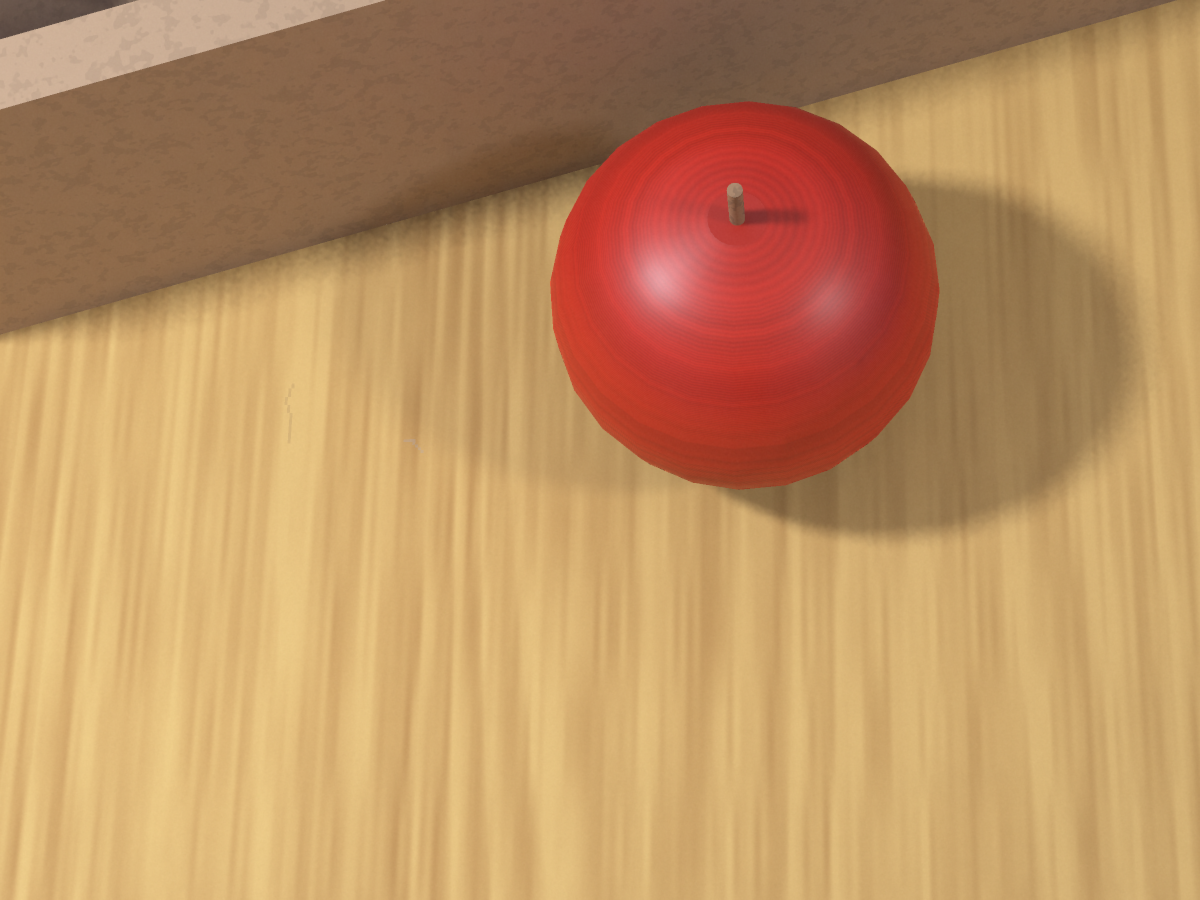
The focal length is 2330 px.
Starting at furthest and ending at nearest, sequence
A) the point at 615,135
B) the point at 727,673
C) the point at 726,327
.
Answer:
the point at 615,135 → the point at 727,673 → the point at 726,327

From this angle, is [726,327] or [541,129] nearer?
[726,327]

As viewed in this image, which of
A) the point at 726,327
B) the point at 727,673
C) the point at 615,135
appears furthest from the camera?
the point at 615,135

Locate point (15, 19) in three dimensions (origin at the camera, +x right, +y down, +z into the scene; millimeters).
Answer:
(-117, -86, 465)

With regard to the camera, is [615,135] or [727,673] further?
[615,135]

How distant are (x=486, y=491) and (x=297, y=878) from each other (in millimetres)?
77

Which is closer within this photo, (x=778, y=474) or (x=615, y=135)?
(x=778, y=474)

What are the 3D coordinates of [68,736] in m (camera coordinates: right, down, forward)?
(-0.095, 0.051, 0.416)

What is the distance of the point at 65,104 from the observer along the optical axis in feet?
1.24

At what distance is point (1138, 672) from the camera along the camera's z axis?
1.319ft

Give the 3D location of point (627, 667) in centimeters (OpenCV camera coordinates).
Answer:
(0.5, 3.8, 41.1)

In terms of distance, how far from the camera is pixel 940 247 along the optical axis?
0.43 m

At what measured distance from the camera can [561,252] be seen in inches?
15.41

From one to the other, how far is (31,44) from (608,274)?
10.1 centimetres

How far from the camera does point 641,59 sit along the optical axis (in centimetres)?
41.3

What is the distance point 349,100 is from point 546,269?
0.06 m

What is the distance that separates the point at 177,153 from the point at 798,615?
0.442 feet

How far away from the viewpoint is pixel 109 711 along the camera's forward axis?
41.7 cm

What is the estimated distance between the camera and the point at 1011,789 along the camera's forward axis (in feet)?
1.30

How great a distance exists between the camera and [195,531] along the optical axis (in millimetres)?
427

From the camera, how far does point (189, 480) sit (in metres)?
0.43

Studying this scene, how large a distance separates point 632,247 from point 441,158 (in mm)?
66

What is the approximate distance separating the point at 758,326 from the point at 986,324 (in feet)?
0.24
